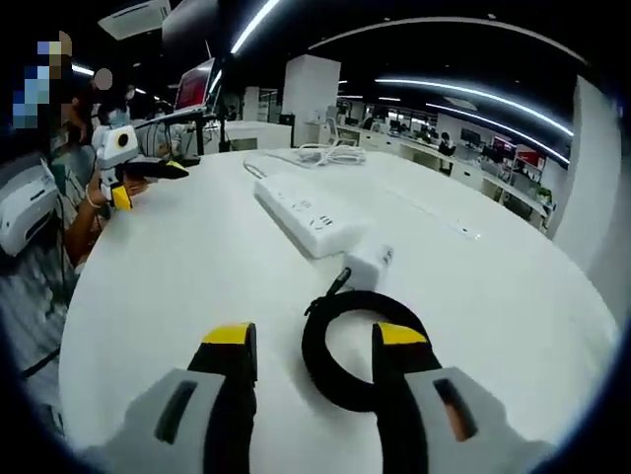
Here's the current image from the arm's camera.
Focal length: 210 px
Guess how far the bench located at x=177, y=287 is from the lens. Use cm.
Roughly 15.9 cm from the viewpoint.

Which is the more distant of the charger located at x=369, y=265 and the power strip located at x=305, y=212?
the power strip

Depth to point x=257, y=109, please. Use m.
Somewhere near 4.716 m.

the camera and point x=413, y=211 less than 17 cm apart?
nope

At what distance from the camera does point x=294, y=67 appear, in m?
The depth is 3.742 m.

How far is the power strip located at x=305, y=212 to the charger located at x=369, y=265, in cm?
11.0 cm

